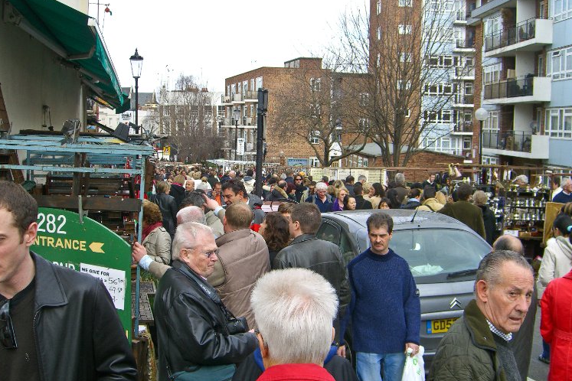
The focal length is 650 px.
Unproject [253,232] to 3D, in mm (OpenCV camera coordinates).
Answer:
(-273, 361, 5553)

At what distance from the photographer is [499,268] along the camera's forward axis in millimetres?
3393

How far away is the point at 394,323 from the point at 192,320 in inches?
88.7

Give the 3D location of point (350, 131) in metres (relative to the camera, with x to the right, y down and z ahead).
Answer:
(3.95, -3.60, 40.13)

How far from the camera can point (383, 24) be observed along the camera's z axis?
1109 inches

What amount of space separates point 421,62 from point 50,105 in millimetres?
19533

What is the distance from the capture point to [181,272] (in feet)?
13.6

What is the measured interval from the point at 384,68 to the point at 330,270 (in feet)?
76.6

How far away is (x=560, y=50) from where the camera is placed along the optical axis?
1339 inches

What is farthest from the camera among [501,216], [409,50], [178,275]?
[409,50]

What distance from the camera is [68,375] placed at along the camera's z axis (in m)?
2.88

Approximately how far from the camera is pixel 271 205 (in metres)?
13.7

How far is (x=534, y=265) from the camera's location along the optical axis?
13726 mm

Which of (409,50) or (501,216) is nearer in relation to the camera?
(501,216)

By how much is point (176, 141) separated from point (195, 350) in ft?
238

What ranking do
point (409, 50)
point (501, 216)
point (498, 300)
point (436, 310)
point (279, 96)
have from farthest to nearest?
point (279, 96), point (409, 50), point (501, 216), point (436, 310), point (498, 300)

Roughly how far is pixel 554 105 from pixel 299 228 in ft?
107

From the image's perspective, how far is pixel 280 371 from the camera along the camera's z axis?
2.44m

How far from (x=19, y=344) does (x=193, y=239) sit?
62.1 inches

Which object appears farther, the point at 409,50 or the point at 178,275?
the point at 409,50

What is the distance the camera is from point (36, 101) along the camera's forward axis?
965cm

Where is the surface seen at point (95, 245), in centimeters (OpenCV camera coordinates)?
(-133, 38, 457)

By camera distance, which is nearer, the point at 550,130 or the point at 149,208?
the point at 149,208
